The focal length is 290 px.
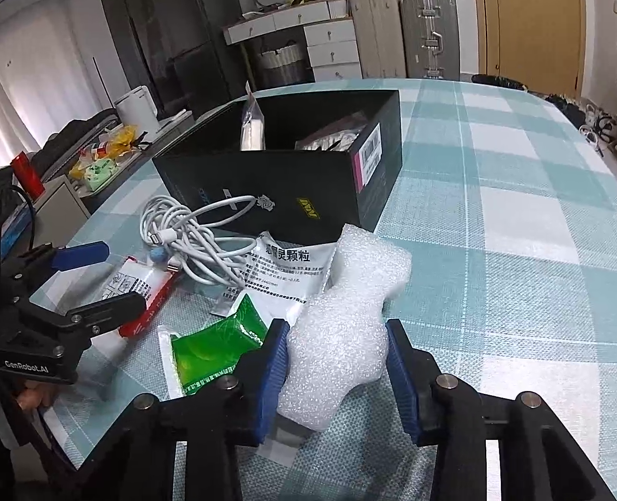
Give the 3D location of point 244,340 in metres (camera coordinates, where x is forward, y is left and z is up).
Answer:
(0.136, 0.032, -0.044)

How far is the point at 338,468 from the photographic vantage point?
100mm

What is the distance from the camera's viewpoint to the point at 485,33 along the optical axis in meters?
1.376

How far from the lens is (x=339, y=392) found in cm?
10.0

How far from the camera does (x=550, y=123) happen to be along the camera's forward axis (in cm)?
27.2

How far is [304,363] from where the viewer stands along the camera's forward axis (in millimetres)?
104

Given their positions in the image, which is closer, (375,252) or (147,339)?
(375,252)

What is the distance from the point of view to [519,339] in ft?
0.383

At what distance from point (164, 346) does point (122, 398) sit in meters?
0.058

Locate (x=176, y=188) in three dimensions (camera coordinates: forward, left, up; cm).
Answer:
(22.5, 11.3, 5.3)

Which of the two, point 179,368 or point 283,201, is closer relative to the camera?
point 179,368

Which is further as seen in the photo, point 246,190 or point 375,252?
point 246,190

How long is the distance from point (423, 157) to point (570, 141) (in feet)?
0.755

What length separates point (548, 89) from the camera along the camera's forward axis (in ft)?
4.663

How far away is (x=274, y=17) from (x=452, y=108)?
73.66 inches

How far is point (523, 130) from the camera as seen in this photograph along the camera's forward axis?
0.878 feet

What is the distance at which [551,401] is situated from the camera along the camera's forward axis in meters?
0.088

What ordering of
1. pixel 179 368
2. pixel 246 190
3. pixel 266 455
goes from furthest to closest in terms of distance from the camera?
pixel 246 190 → pixel 179 368 → pixel 266 455

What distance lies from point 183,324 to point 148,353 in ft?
0.110

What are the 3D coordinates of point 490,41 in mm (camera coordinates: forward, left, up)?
(1407, -1308, 1600)

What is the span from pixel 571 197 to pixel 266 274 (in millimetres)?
267

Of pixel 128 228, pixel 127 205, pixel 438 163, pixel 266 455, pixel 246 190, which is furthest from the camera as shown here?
pixel 127 205

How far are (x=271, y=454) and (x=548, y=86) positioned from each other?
8.854 ft
